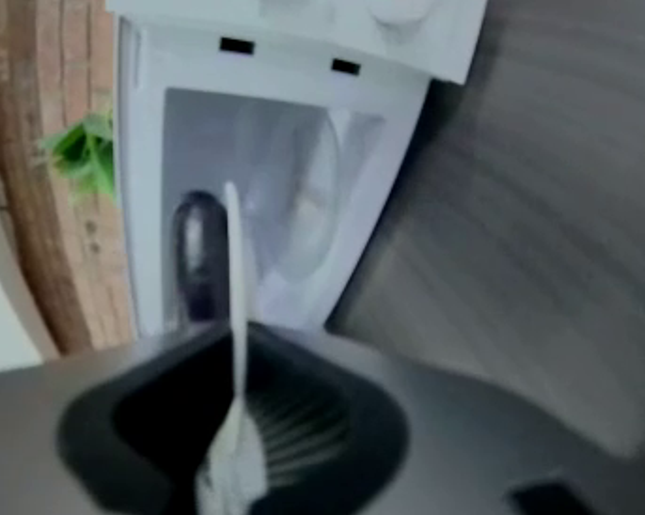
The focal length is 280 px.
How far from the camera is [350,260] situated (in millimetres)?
320

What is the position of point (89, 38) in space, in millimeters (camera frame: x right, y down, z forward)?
(-388, -370, 279)

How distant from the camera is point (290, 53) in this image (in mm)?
150

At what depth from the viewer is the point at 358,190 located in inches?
10.27

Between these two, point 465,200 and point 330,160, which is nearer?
point 465,200

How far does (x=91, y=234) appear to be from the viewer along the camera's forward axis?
54.5cm

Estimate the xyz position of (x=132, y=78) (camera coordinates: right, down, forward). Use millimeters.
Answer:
(-108, -103, 117)

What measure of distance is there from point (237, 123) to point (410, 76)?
0.28 m

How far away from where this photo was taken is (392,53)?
148 millimetres

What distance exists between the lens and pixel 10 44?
0.677 feet

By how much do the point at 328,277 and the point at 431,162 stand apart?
16.0 cm

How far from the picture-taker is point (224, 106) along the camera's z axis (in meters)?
0.36

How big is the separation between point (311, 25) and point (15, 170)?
70.0 centimetres

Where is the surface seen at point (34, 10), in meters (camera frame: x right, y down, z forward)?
(-0.473, -0.409, 0.195)

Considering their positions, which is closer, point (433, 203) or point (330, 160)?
point (433, 203)

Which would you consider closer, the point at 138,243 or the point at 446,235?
the point at 138,243

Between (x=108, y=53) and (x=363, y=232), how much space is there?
51.9 centimetres

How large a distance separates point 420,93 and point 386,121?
0.04 metres

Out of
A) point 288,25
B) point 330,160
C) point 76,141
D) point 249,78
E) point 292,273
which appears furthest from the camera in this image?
point 292,273

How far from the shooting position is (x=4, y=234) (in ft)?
1.32

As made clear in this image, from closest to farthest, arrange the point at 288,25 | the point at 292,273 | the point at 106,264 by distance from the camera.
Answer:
the point at 288,25, the point at 292,273, the point at 106,264

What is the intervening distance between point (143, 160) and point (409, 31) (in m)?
0.19

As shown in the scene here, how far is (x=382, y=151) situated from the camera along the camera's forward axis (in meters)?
0.24
